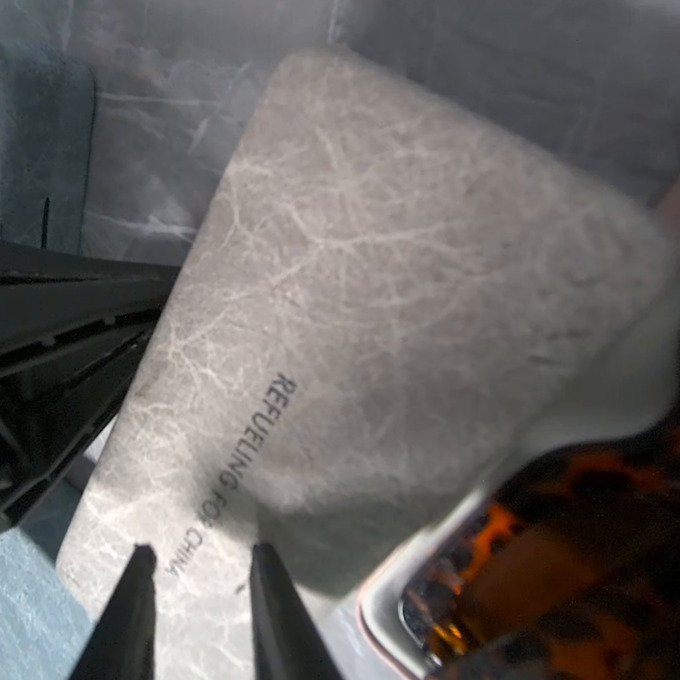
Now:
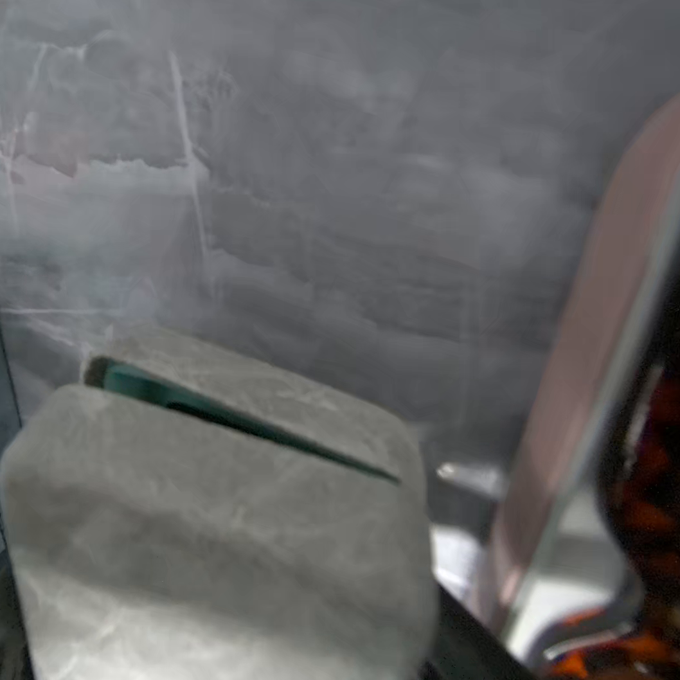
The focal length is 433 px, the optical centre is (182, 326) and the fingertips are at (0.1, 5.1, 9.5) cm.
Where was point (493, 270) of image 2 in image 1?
[618, 86]
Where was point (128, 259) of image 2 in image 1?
[248, 46]
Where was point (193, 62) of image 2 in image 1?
out of view
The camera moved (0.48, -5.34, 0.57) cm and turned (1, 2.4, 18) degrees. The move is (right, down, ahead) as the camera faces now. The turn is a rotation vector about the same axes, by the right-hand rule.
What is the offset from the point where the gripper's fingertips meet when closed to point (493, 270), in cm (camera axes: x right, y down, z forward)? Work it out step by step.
Match in image 1: (618, 86)
Lens distortion: small
Corrected for the turn = (618, 86) rotated by (-1, -2.4, -18) degrees = (490, -10)
Shift in y = -10 - 270 = -280 px
Pixels from centre = -10 - 326 = -336 px
Depth = (focal length × move down - pixels from centre × move ahead) / shift = (433 × (-5.34) - (-336) × 0.57) / (-280) = (-2312.22 - (-191.52)) / (-280) = -2120.7 / (-280) = 7.6 cm
Right of the camera = (x - centre x) × depth / focal length = (493 - 182) × 7.6 / 433 = 5.5 cm
Down from the camera = (y - centre y) × depth / focal length = (270 - 326) × 7.6 / 433 = -1.0 cm
Offset = (right, down, depth) - fingertips = (5.5, -1.0, 7.6) - (0.1, 5.1, 9.5) = (5.4, -6.1, -1.9) cm
Would closing now pinch that exact spot? no
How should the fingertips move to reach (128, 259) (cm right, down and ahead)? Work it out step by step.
Match in image 1: (248, 46)
Lens distortion: small
Corrected for the turn = (248, 46) rotated by (-1, -2.4, -18) degrees = (142, 53)
Shift in y = 53 - 259 = -206 px
Pixels from centre = 53 - 326 = -273 px
Depth = (focal length × move down - pixels from centre × move ahead) / shift = (433 × (-5.34) - (-273) × 0.57) / (-206) = (-2312.22 - (-155.61)) / (-206) = -2156.61 / (-206) = 10.5 cm
Right of the camera = (x - centre x) × depth / focal length = (128 - 182) × 10.5 / 433 = -1.3 cm
Down from the camera = (y - centre y) × depth / focal length = (259 - 326) × 10.5 / 433 = -1.6 cm
Offset = (right, down, depth) - fingertips = (-1.3, -1.6, 10.5) - (0.1, 5.1, 9.5) = (-1.4, -6.7, 1.0) cm
Would closing now pinch that exact spot? no
